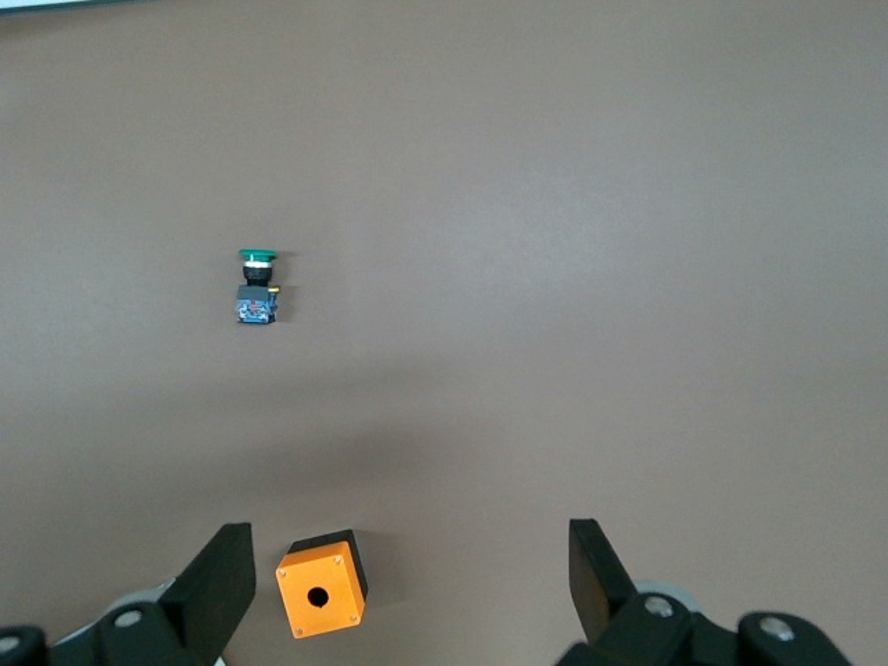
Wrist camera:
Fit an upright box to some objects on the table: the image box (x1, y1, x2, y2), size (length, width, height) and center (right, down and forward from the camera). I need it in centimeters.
orange and black box: [276, 530, 368, 638]; [8.5, 8.0, 6.1]; [-12.6, 26.5, 57.7] cm

